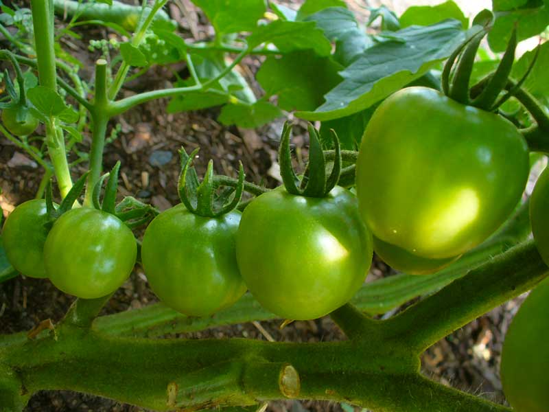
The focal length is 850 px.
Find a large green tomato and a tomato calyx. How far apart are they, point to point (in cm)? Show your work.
Large green tomato: at (437, 177), depth ≈ 16.9 cm
Tomato calyx: at (488, 83), depth ≈ 17.3 cm
Gap in the image plane ≈ 2.2 cm
Depth gap = 17.3 - 16.9 = 0.4 cm
Straight-line distance = sqrt(gap in the image plane^2 + depth gap^2) = sqrt(2.2^2 + 0.4^2) = 2.2 cm
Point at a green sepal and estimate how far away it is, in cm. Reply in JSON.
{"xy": [498, 77], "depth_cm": 17.0}
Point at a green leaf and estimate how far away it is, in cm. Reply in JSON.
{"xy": [388, 68], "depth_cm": 25.9}
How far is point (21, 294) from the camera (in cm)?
32.6
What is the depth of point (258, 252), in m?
0.188
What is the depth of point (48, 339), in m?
0.246
